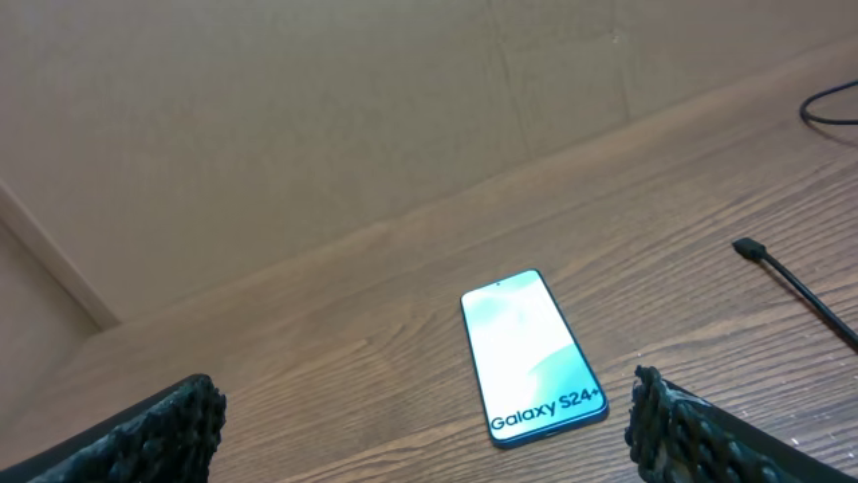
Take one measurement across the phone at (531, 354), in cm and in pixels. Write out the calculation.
Physical size ≈ 7.3 cm
Endpoints: (476, 371), (575, 342)
Apparent size = sqrt((575 - 476)^2 + (371 - 342)^2) = 103 px
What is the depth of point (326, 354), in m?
0.415
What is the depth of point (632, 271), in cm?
35.8
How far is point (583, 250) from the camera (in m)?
0.404
